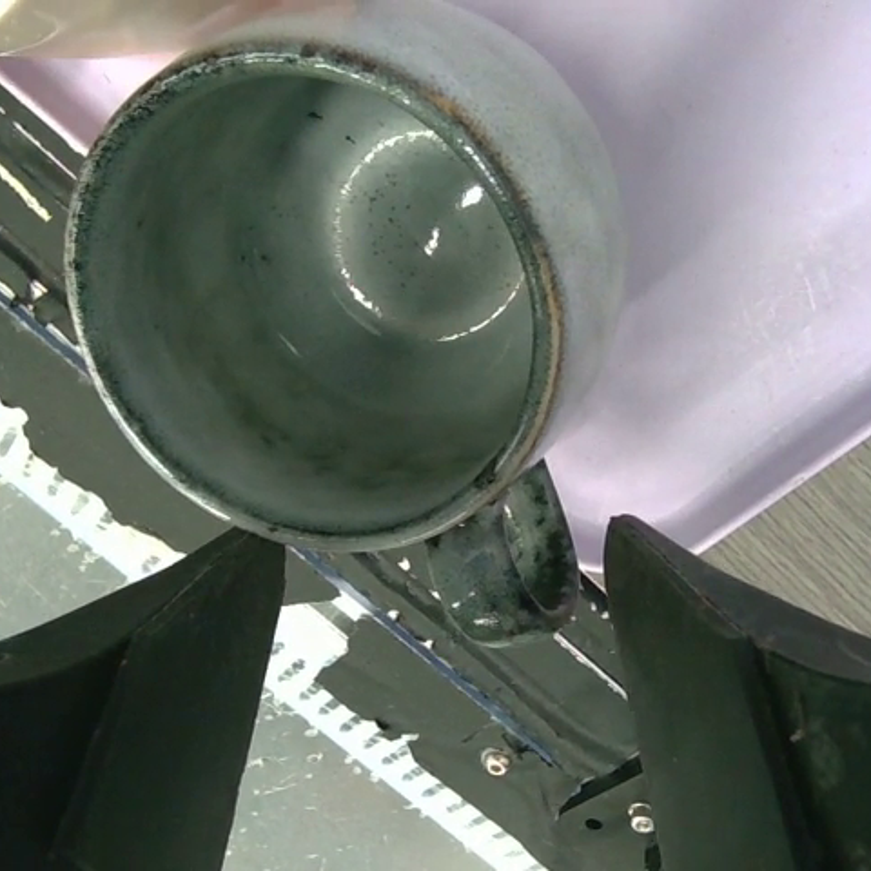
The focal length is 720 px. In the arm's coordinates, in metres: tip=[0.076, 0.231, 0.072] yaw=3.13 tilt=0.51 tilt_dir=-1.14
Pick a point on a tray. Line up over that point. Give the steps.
Tray: pixel (831, 162)
Spot straight below the gripper: (442, 529)
Gap right in the picture ≈ 0.075 m
Gap up in the picture ≈ 0.070 m
Picture right, in the arm's axes = (cos(yaw), sin(yaw)) = (cos(3.13), sin(3.13)) = (-1.000, 0.012)
Picture up, in the arm's axes = (-sin(yaw), cos(yaw)) = (-0.012, -1.000)
Move = gap right × picture right + gap up × picture up = 0.075 × (-1.000, 0.012) + 0.070 × (-0.012, -1.000) = (-0.076, -0.069) m
New position = tip + move = (0.076, 0.231) + (-0.076, -0.069) = (0.000, 0.162) m
Length of the move = √((-0.076)² + (-0.069)²) = 0.103 m
Lined up before moving (within 0.02 m)? 0.103 ≥ 0.02, so no
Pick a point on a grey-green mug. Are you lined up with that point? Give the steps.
Grey-green mug: pixel (347, 225)
Spot straight below the gripper: (442, 529)
Gap right in the picture ≈ -0.040 m
Gap up in the picture ≈ 0.053 m
Picture right, in the arm's axes = (cos(yaw), sin(yaw)) = (cos(3.13), sin(3.13)) = (-1.000, 0.012)
Picture up, in the arm's axes = (-sin(yaw), cos(yaw)) = (-0.012, -1.000)
Move = gap right × picture right + gap up × picture up = -0.040 × (-1.000, 0.012) + 0.053 × (-0.012, -1.000) = (0.039, -0.053) m
New position = tip + move = (0.076, 0.231) + (0.039, -0.053) = (0.115, 0.178) m
Length of the move = √(0.039² + (-0.053)²) = 0.066 m
Lined up (within 0.02 m)? 0.066 ≥ 0.02, so no
